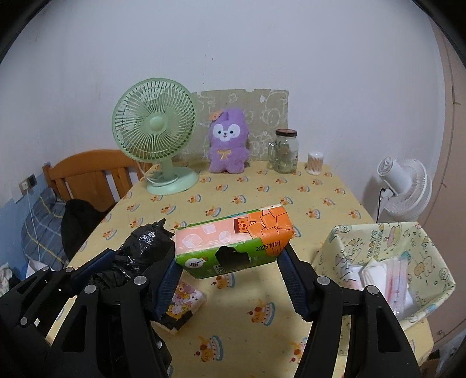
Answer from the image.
Prompt: Based on the image, is the purple plush more than 5.7 cm across?
Response: Yes

Prompt: To bring the purple plush to the yellow cartoon-print fabric basket at column 356, row 243, is the motion to the right or to the left in the image?
Response: right

Prompt: Imagine the robot picked up the purple plush and placed it at the yellow cartoon-print fabric basket at column 356, row 243. Would it have moved the object closer to the camera or farther from the camera?
Response: closer

Prompt: in the photo, does the yellow cartoon-print fabric basket at column 356, row 243 have to go down or up to get to the purple plush?
Response: up

